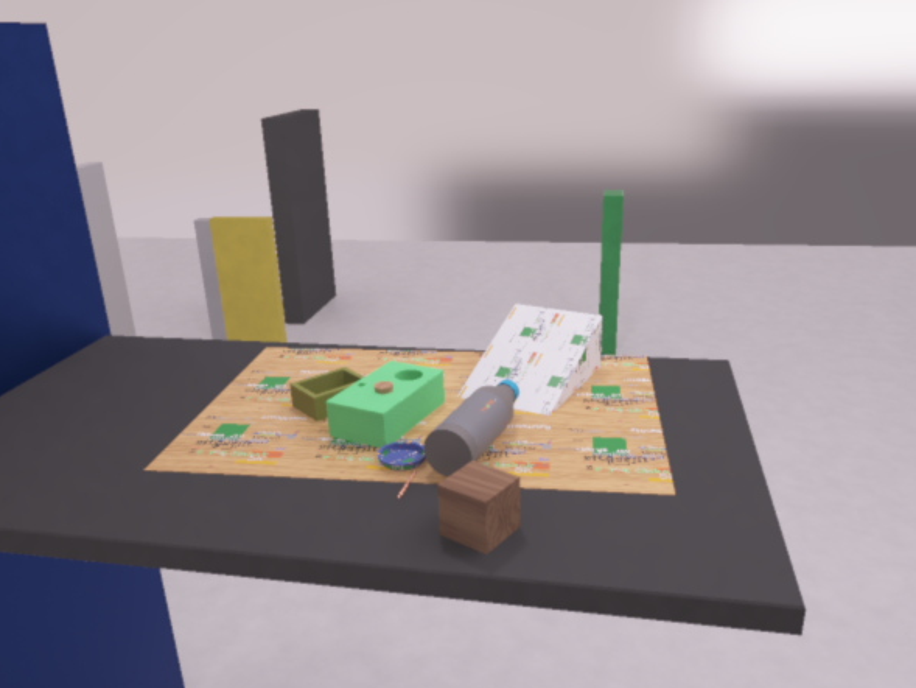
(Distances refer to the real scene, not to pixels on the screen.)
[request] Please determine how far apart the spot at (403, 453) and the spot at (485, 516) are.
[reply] Approximately 21 cm.
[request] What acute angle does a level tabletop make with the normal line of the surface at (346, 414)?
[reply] Approximately 1 deg.
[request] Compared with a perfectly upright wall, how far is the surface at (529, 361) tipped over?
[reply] Approximately 67 deg.
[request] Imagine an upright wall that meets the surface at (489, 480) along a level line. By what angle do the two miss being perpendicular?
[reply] Approximately 0 deg.
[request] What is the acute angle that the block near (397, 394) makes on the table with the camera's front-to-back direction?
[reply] Approximately 28 deg.
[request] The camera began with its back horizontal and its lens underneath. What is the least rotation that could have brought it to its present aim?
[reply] Approximately 70 deg.
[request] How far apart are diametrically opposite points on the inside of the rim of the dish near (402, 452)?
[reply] Approximately 5 cm.
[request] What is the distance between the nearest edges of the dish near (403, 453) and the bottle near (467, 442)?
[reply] Approximately 1 cm.
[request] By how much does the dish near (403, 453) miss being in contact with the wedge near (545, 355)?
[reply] Approximately 15 cm.
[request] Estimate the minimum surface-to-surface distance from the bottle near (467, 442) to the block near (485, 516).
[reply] Approximately 5 cm.
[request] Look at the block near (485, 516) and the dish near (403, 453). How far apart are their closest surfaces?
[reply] Approximately 10 cm.
